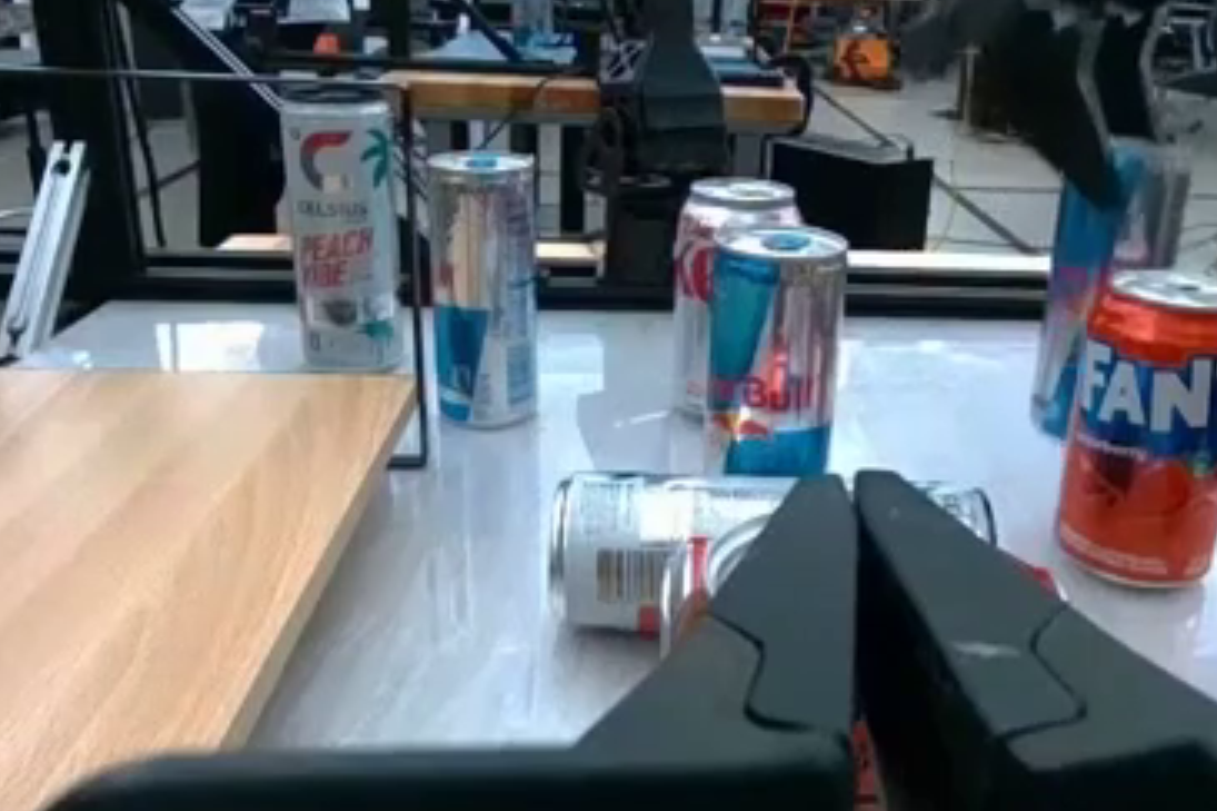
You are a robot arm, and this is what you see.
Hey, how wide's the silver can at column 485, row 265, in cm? About 4.9 cm, judging by the image.
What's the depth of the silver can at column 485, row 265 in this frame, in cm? 53.1 cm from the camera.
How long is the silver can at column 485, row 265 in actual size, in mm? That's around 141 mm.
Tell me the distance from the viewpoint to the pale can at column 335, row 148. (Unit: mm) About 443 mm.
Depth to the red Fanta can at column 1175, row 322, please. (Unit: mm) Maybe 411 mm.
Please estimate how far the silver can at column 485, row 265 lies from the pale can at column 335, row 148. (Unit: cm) About 10.5 cm, straight-line.
